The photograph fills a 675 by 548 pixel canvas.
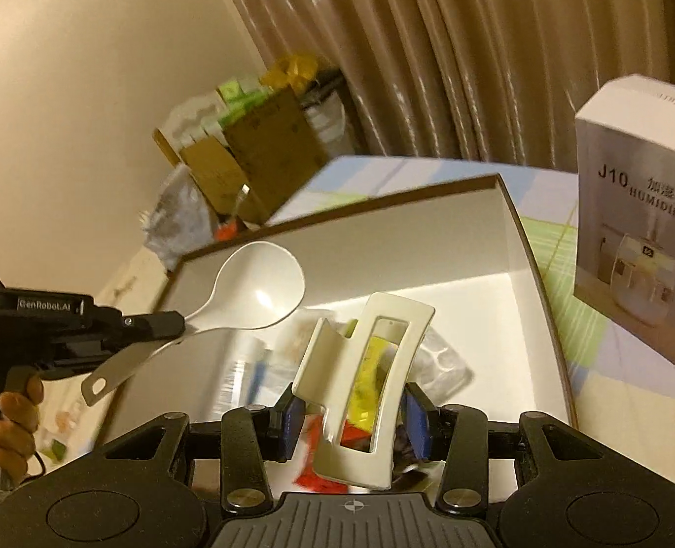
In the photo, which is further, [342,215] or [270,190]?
[270,190]

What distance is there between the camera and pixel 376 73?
4.604ft

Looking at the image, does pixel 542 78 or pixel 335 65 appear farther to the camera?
pixel 335 65

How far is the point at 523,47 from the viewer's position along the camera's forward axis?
0.98 metres

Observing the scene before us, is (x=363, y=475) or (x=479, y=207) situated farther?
(x=479, y=207)

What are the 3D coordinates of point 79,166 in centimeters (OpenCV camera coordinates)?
(-108.7, -47.9, 123.2)

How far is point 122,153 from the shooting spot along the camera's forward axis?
1359mm

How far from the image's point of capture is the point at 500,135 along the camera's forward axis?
1.30 metres

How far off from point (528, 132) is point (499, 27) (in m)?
0.44

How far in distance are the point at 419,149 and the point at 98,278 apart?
1.55m

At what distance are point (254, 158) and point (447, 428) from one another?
3.907ft

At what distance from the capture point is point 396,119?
1515 millimetres

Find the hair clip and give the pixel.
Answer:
(379,382)

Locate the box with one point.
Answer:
[522, 239]

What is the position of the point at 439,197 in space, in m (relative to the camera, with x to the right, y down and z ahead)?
(0.088, -0.068, 0.310)

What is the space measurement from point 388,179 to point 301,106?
2.813 feet

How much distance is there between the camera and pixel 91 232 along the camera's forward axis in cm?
135.9

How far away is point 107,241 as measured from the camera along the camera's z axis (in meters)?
1.43

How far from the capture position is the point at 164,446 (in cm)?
6.9
